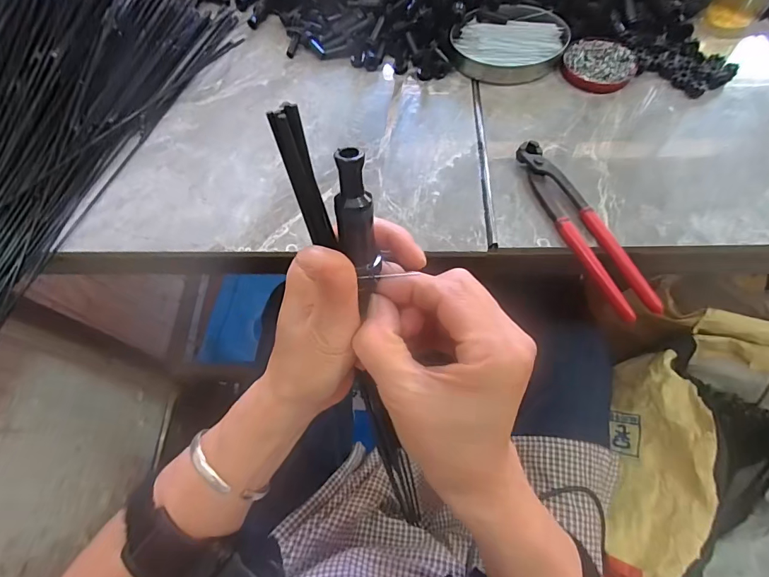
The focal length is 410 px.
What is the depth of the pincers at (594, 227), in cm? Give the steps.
Opposite edges: (528, 140), (655, 313)
Real size ≈ 20.6 cm
Apparent size = √((655 − 528)² + (313 − 140)²) = 215 px
Distance from the camera = focal length × real size / apparent size = 410 × 20.6 / 215 = 39.3 cm
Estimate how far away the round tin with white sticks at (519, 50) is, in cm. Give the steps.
Opposite edges: (448, 42), (569, 42)
Real size ≈ 14.6 cm
Apparent size = 569 − 448 = 121 px
Distance from the camera = focal length × real size / apparent size = 410 × 14.6 / 121 = 49.5 cm
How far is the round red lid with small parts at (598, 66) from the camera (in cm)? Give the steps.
Opposite edges: (560, 66), (637, 66)
Real size ≈ 8.9 cm
Apparent size = 637 − 560 = 77 px
Distance from the camera = focal length × real size / apparent size = 410 × 8.9 / 77 = 47.4 cm
